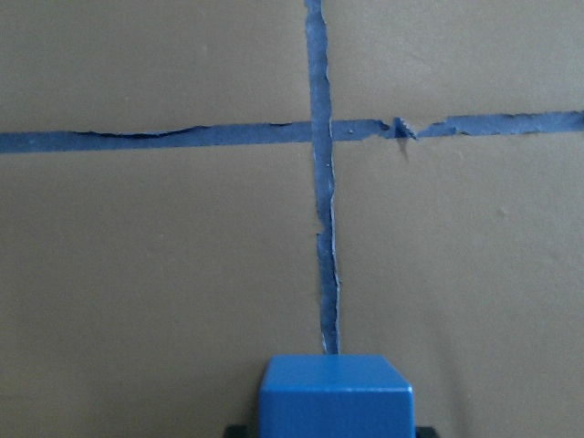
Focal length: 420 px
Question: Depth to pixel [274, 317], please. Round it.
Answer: 19 cm.

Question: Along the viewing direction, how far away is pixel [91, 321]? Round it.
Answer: It's about 19 cm away.

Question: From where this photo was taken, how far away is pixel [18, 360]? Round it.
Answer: That's 18 cm.

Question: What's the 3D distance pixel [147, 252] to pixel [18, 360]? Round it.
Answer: Approximately 7 cm.

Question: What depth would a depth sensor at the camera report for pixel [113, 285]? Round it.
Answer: I'd say 19 cm.

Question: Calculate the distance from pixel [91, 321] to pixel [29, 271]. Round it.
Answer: They're about 4 cm apart.

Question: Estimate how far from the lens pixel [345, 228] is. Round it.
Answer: Estimated at 19 cm.

